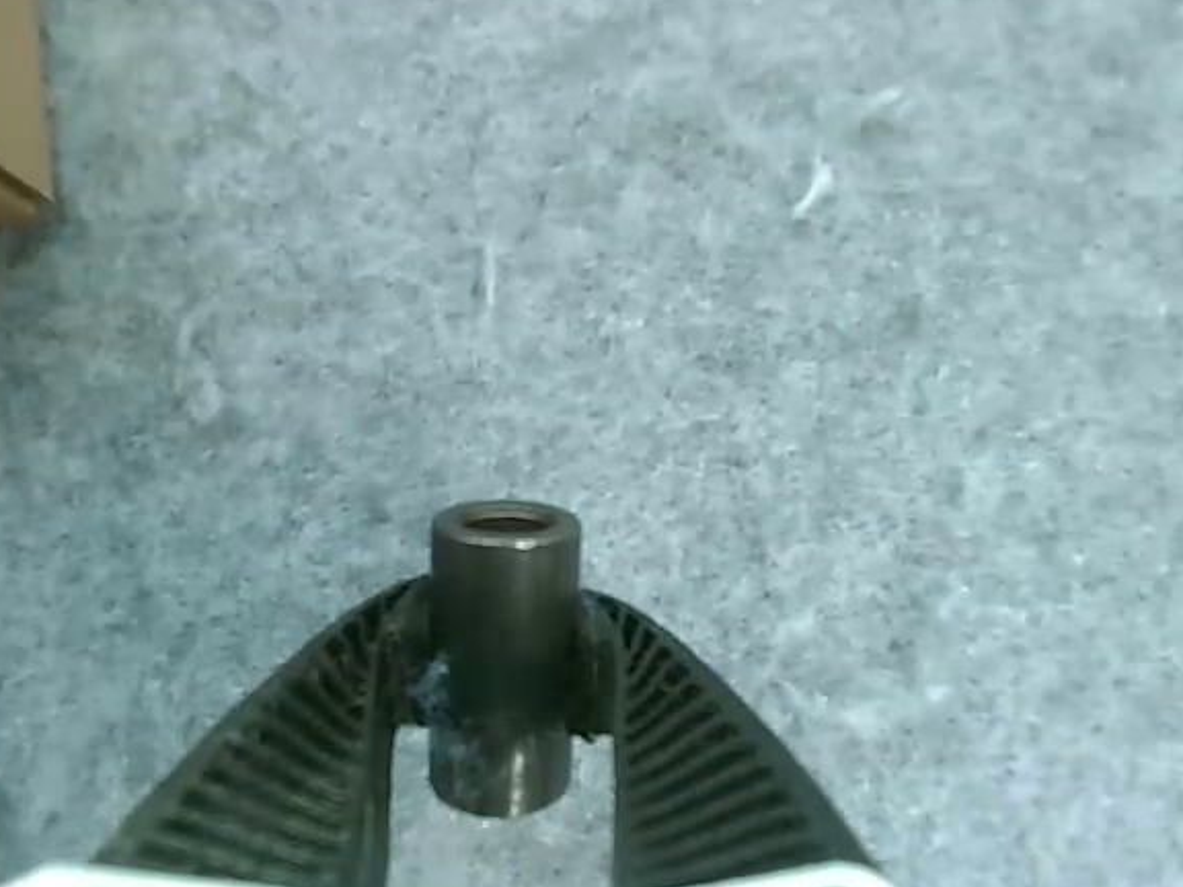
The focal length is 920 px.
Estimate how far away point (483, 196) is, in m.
0.166
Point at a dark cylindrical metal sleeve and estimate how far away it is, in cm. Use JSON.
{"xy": [506, 557], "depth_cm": 10.9}
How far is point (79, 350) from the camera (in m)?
0.165
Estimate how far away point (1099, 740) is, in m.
0.150
